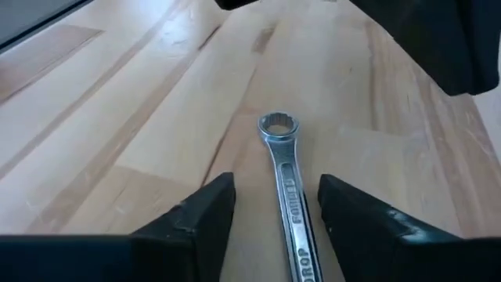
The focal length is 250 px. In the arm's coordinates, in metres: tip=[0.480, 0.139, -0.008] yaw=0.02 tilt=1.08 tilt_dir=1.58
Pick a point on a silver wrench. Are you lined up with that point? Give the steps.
Silver wrench: at (288, 196)
Where the gripper would land if lowered straight down: (276, 185)
Gap right in the image ≈ 0.003 m
Gap up in the image ≈ -0.009 m
Image right, in the arm's axes = (cos(yaw), sin(yaw)) = (cos(0.02), sin(0.02)) = (1.000, 0.020)
Image up, in the arm's axes = (-sin(yaw), cos(yaw)) = (-0.020, 1.000)
Move = gap right × image right + gap up × image up = 0.003 × (1.000, 0.020) + (-0.009) × (-0.020, 1.000) = (0.003, -0.009) m
New position = tip + move = (0.480, 0.139) + (0.003, -0.009) = (0.483, 0.130) m
Distance to move = √(0.003² + (-0.009)²) = 0.009 m
Lined up (within 0.02 m)? 0.009 < 0.02, so yes
